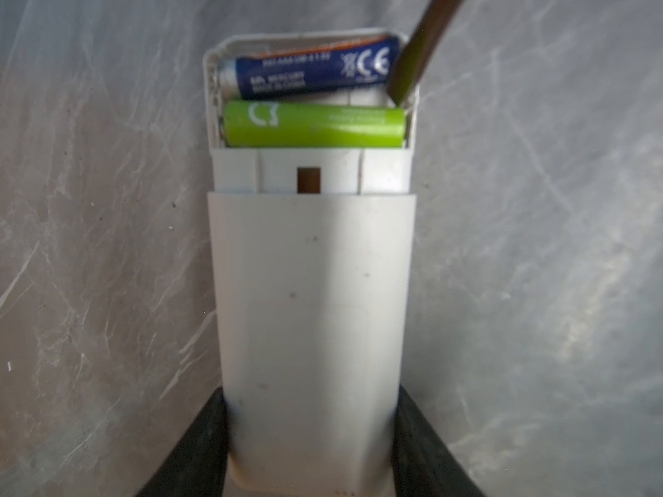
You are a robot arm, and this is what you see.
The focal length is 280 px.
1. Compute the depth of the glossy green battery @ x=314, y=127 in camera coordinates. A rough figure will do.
The glossy green battery @ x=314, y=127 is at a depth of 66 millimeters.
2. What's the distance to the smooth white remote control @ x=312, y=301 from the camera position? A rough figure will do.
Along the camera's viewing axis, the smooth white remote control @ x=312, y=301 is 72 millimeters out.
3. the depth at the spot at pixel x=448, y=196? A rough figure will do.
As far as I can tell, the spot at pixel x=448, y=196 is 79 millimeters from the camera.
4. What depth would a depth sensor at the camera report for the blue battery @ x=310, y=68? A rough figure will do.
The range from the camera to the blue battery @ x=310, y=68 is 65 millimeters.
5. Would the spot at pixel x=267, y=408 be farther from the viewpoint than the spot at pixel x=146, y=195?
No.
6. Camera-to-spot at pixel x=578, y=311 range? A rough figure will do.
The spot at pixel x=578, y=311 sits 76 millimeters from the camera.
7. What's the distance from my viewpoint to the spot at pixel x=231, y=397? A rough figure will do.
The camera sees the spot at pixel x=231, y=397 at a depth of 83 millimeters.
